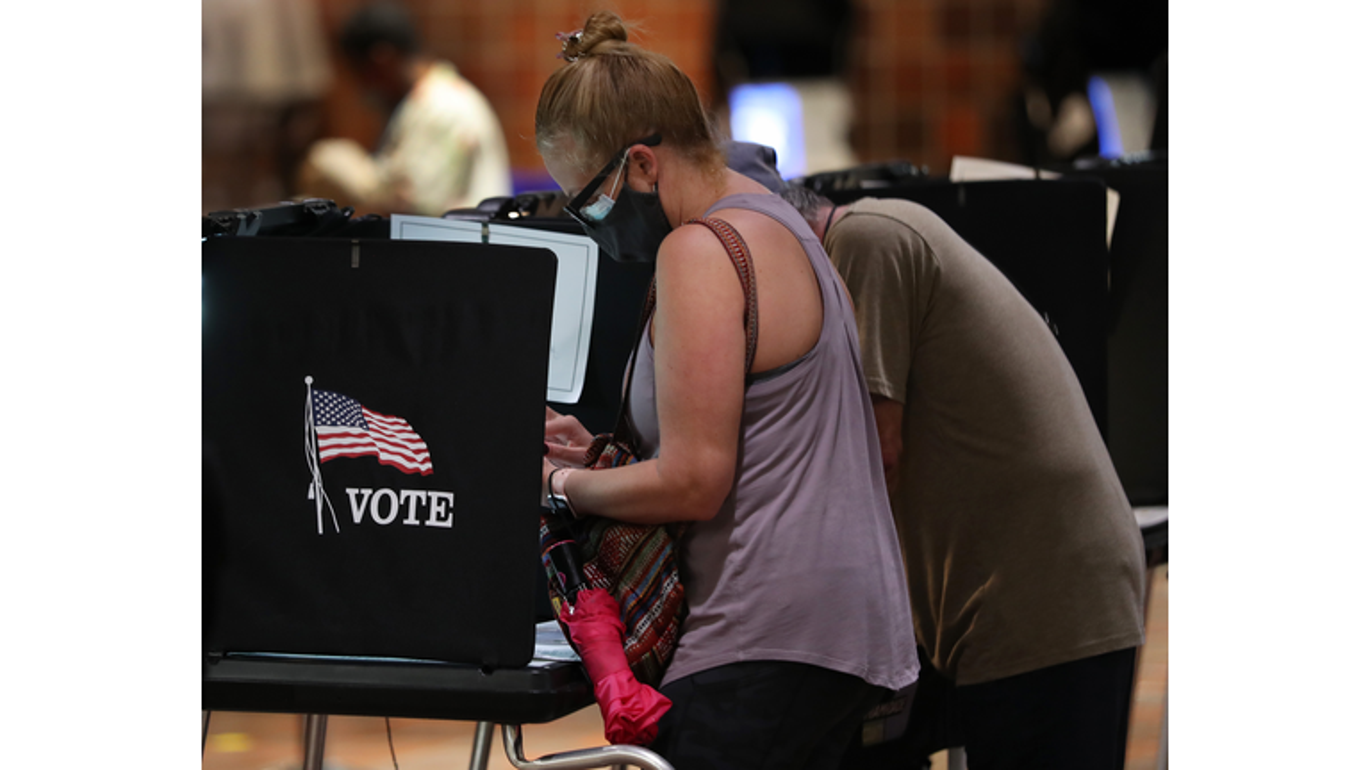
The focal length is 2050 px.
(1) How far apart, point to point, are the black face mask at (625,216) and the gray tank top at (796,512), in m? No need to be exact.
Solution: 0.4
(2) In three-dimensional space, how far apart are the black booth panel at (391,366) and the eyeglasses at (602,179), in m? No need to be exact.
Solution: 0.4
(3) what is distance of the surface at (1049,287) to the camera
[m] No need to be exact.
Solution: 3.5
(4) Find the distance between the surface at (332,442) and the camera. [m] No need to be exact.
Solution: 2.5
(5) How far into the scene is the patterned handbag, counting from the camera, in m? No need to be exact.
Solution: 2.5
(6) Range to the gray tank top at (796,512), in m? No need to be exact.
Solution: 2.5
